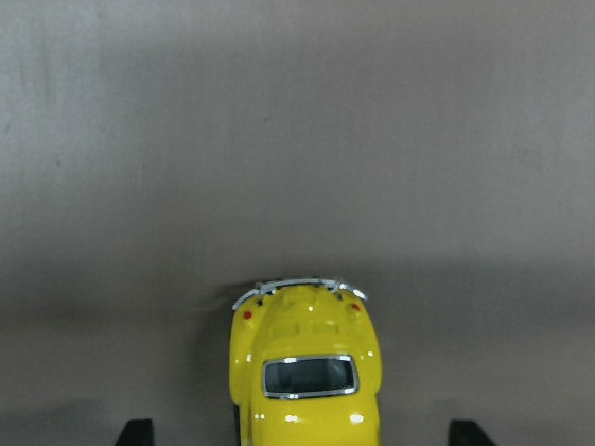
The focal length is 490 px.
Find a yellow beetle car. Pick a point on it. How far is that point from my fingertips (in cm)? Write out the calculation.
Where the fingertips would meet: pixel (296, 433), depth ≈ 16.0 cm
Yellow beetle car: pixel (305, 369), depth ≈ 13.7 cm
Forward = object depth - fingertip depth = 13.7 - 16.0 = -2.3 cm
Right of the fingertips ≈ 0.1 cm
Down from the fingertips ≈ -2.6 cm
Distance = sqrt(forward^2 + right^2 + down^2) = sqrt((-2.3)^2 + 0.1^2 + (-2.6)^2) = 3.5 cm
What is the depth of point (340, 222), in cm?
16.3
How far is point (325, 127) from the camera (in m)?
0.158
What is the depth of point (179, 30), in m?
0.154
